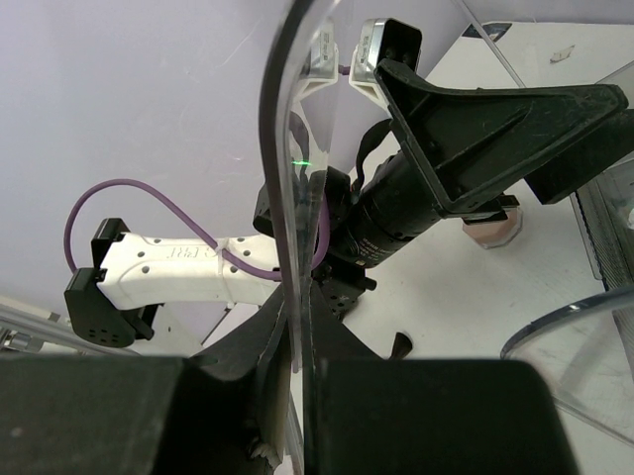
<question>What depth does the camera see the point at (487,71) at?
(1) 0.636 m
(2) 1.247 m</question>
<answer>(1) 0.636 m</answer>
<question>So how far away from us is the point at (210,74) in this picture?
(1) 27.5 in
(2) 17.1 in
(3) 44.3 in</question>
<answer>(1) 27.5 in</answer>
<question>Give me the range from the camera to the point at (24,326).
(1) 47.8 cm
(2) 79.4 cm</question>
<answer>(2) 79.4 cm</answer>
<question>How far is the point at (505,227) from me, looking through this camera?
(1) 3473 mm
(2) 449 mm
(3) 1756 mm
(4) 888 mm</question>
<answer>(2) 449 mm</answer>
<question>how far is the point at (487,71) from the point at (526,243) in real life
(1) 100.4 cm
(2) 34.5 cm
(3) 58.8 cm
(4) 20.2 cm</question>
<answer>(2) 34.5 cm</answer>
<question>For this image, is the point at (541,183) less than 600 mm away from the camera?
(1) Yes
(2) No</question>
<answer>(1) Yes</answer>
